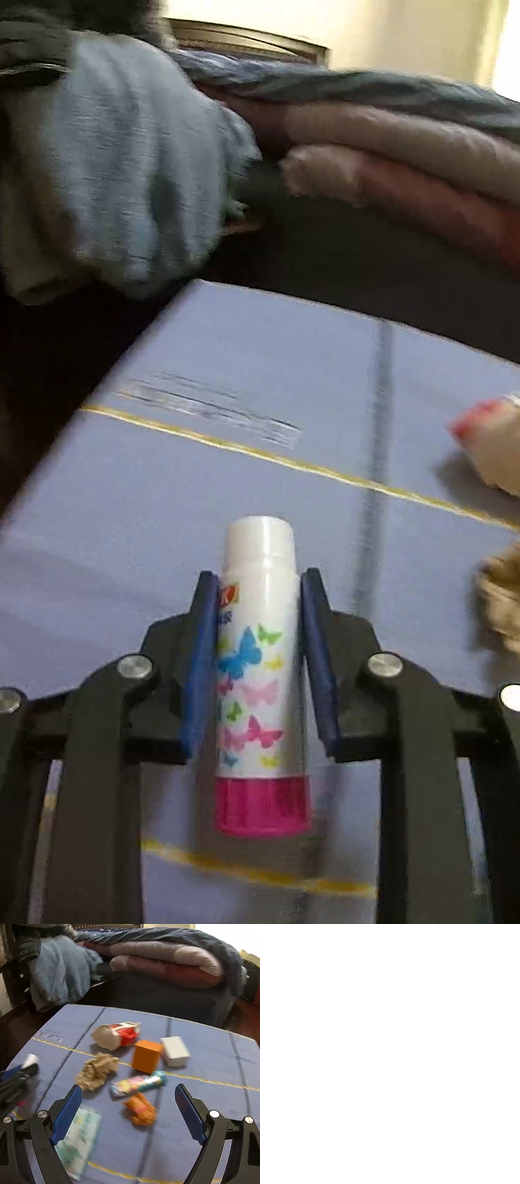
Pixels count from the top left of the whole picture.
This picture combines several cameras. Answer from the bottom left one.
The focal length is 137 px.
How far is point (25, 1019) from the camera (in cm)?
137.2
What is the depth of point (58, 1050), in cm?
24.2
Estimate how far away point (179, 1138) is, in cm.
13.6
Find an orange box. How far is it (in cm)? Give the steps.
Location: (146, 1055)
Edges: (142, 1072), (150, 1041)
Size in pixels = √((150 − 142)² + (1072 − 1041)²) = 32 px
Real size ≈ 4.5 cm
Depth = focal length × real size / size in pixels = 137 × 4.5 / 32 = 19.3 cm
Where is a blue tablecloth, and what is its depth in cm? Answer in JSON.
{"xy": [208, 1052], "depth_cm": 23.3}
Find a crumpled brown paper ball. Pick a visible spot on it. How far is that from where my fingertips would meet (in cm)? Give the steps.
Where the fingertips would meet: pixel (128, 1086), depth ≈ 12.9 cm
Crumpled brown paper ball: pixel (97, 1071), depth ≈ 17.8 cm
Ahead = object depth − fingertip depth = 17.8 − 12.9 = 4.9 cm
Right of the fingertips ≈ -4.1 cm
Down from the fingertips ≈ -0.7 cm
Distance = √(ahead² + right² + down²) = √(4.9² + (-4.1)² + (-0.7)²) = 6.4 cm
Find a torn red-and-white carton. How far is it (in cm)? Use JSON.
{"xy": [117, 1035], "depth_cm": 20.7}
